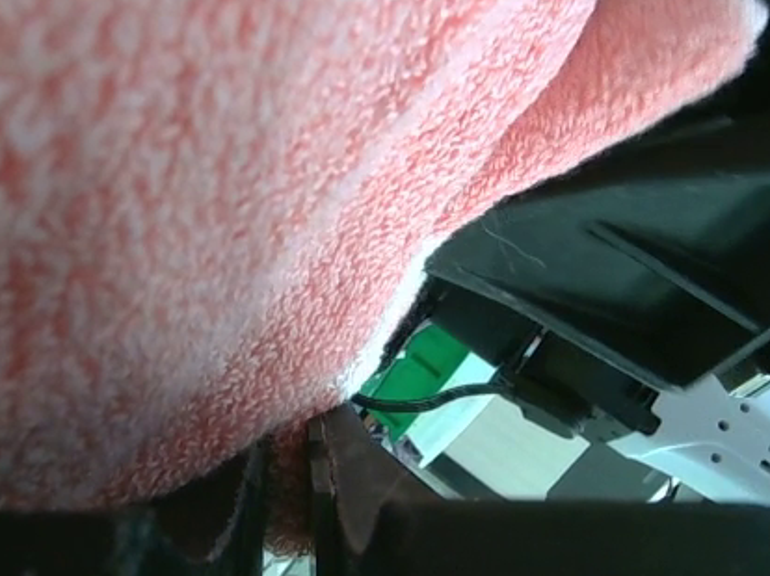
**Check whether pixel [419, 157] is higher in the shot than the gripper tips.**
yes

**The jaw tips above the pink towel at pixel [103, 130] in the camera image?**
no

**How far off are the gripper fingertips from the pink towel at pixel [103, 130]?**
9.4 cm

